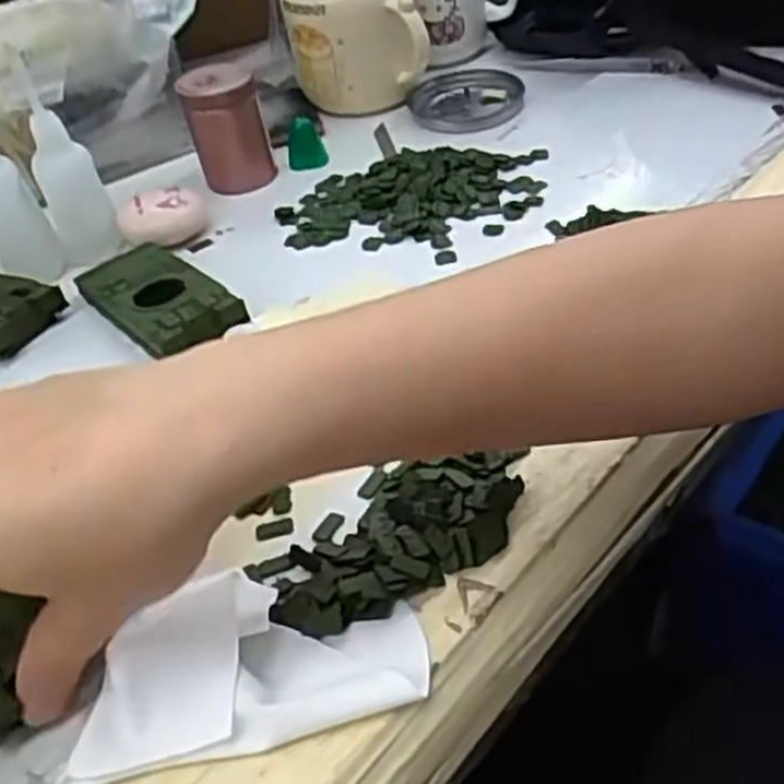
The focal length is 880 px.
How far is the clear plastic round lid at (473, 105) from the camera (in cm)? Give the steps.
Edge pixels: (407, 104), (524, 94)
Actual size ≈ 8.1 cm
Apparent size = sqrt((524 - 407)^2 + (104 - 94)^2) = 117 px
Distance from the camera = focal length * actual size / apparent size = 880 * 8.1 / 117 = 60.9 cm
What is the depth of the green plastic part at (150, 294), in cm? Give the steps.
Edge pixels: (74, 279), (248, 320)
Actual size ≈ 9.0 cm
Apparent size = sqrt((248 - 74)^2 + (320 - 279)^2) = 179 px
Distance from the camera = focal length * actual size / apparent size = 880 * 9.0 / 179 = 44.2 cm
